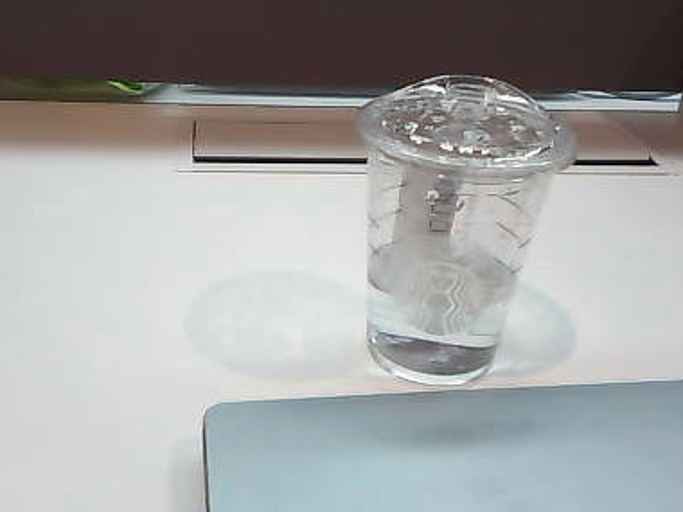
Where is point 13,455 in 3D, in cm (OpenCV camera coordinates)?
(-13.3, 8.1, 32.7)

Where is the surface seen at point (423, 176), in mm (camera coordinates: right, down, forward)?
(33, -32, 334)

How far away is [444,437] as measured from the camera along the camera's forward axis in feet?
1.074

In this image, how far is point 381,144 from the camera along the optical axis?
13.26 inches

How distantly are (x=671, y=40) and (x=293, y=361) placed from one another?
1.742 ft

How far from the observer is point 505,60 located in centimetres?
74.1

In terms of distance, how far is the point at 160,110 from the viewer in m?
0.700

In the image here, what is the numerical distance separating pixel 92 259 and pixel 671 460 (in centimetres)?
31.9

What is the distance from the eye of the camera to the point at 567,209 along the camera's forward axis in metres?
0.584

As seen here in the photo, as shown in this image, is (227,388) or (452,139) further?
(227,388)

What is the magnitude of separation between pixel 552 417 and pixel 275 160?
340 millimetres

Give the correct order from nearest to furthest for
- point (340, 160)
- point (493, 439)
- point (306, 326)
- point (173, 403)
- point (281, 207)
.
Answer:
point (493, 439)
point (173, 403)
point (306, 326)
point (281, 207)
point (340, 160)

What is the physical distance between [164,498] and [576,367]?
0.215 meters

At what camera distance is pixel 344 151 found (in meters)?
0.651

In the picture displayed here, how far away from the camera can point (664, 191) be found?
62.4cm

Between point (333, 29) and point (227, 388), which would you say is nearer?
point (227, 388)

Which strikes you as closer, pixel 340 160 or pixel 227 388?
pixel 227 388

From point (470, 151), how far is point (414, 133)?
0.082ft

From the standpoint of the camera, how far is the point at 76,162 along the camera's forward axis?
1.935 ft

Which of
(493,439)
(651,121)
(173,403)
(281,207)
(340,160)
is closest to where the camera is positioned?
(493,439)

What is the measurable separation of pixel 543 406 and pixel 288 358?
4.87 inches

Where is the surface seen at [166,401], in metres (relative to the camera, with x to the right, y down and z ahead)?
(-0.079, 0.066, 0.365)

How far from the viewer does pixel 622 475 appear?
318mm
